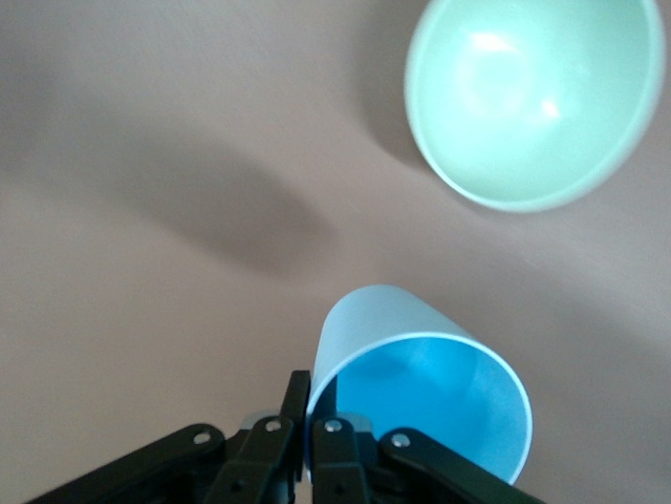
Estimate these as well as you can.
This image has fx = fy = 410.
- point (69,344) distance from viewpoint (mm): 317
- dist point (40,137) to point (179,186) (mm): 94
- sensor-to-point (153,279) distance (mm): 302
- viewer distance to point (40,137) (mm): 267
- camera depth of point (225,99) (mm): 264
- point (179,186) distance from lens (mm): 281
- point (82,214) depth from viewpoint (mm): 284
